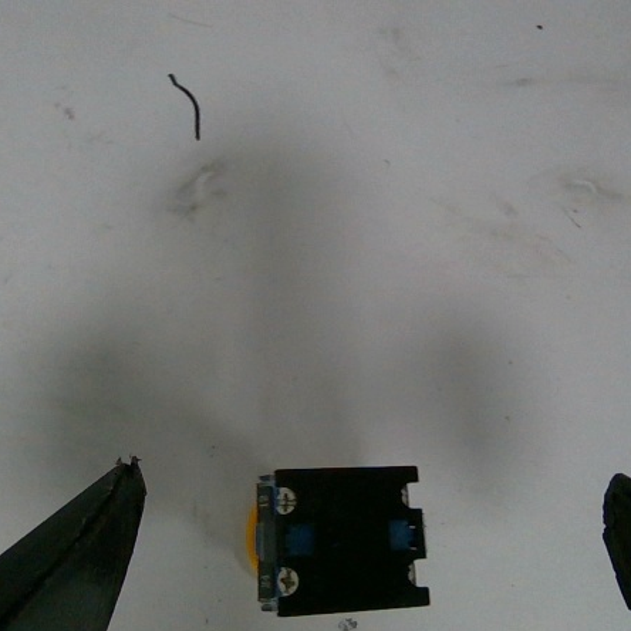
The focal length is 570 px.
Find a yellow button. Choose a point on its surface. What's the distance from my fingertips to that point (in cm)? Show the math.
Where the fingertips would meet: pixel (364, 468), depth ≈ 10.2 cm
Yellow button: pixel (343, 542), depth ≈ 11.6 cm
Forward = object depth − fingertip depth = 11.6 − 10.2 = 1.4 cm
Right of the fingertips ≈ -0.3 cm
Down from the fingertips ≈ 1.8 cm
Straight-line distance = √(forward² + right² + down²) = √(1.4² + (-0.3)² + 1.8²) = 2.3 cm
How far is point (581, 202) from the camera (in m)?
0.251
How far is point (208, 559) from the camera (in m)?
0.181
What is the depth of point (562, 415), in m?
0.215
